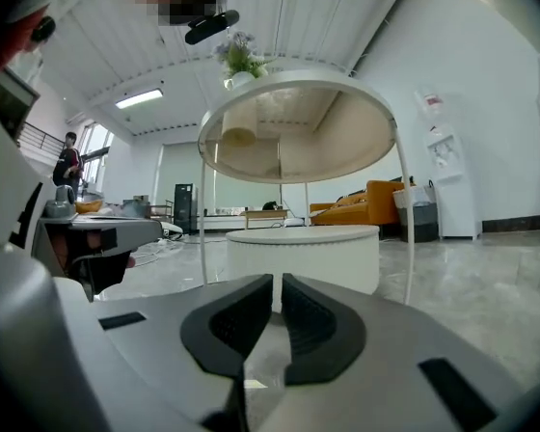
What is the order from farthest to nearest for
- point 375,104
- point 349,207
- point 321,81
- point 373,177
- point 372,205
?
point 373,177, point 349,207, point 372,205, point 375,104, point 321,81

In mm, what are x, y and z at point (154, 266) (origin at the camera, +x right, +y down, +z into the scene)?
(-677, 303, 726)

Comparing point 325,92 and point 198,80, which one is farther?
point 198,80

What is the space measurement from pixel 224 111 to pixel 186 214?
2921mm

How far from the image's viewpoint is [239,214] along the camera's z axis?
11.339ft

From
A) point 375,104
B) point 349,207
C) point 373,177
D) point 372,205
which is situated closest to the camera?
point 375,104

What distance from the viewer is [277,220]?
3377 mm

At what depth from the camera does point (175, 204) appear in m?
2.66

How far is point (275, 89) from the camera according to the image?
0.18m

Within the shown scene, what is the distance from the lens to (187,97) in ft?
7.56

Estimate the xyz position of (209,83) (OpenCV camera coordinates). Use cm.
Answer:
(-116.9, -244.3, 203.4)

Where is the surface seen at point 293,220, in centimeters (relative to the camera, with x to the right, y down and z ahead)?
(30.2, 5.7, 185.5)

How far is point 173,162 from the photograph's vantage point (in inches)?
136.63

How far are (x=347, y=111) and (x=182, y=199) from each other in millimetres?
3103

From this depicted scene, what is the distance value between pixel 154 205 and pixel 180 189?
1163 millimetres

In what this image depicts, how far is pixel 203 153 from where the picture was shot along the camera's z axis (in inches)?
14.85

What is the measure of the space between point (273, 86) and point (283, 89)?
2.6 cm

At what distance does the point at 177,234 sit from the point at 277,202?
2.32 metres

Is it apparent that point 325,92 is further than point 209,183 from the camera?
No

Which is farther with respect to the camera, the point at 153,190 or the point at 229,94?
the point at 153,190

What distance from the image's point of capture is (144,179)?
328.7cm

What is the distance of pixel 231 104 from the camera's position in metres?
0.22

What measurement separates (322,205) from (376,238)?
2.40 meters
